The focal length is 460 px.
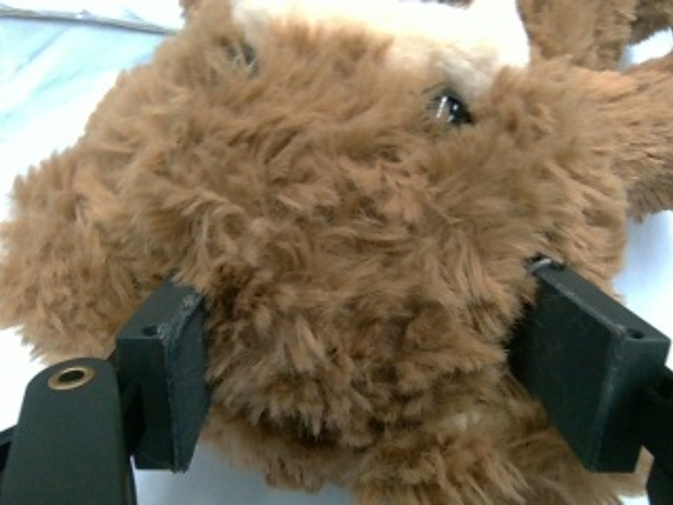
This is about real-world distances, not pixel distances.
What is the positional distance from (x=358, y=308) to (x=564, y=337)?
0.112 ft

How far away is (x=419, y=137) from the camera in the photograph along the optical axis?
8.7 centimetres

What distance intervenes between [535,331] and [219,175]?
2.50 inches

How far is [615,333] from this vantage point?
6.6cm

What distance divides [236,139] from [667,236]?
189 millimetres

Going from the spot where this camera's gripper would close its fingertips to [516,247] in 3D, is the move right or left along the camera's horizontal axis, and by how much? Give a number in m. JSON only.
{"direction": "right", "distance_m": 0.026}

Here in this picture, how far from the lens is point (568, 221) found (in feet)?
0.29

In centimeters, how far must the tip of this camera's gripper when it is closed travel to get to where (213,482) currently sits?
8.1

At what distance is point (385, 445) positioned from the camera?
0.08m

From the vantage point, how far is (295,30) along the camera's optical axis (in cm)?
9.3

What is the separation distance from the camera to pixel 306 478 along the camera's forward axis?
3.55 inches

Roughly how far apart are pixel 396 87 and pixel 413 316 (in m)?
0.04

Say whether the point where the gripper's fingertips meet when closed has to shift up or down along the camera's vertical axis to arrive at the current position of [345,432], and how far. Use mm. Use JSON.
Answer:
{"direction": "down", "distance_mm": 25}

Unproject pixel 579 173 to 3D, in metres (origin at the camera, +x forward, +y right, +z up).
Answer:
(0.090, 0.047, 0.015)

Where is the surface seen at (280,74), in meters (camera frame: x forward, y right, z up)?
(0.090, -0.011, 0.035)

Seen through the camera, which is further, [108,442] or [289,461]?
[289,461]

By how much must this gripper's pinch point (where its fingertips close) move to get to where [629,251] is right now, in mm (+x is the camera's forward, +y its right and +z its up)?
(73, 112, 8)

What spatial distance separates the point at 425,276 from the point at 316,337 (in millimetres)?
22

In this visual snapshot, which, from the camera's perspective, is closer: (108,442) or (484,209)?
(108,442)

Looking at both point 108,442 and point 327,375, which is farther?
point 327,375

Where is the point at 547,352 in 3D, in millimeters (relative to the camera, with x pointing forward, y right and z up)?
(79, 36, -17)

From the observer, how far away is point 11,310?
9.2 cm

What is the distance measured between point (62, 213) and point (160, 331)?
0.146 feet

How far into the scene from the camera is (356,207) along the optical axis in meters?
0.08

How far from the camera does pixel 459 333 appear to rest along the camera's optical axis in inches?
3.15
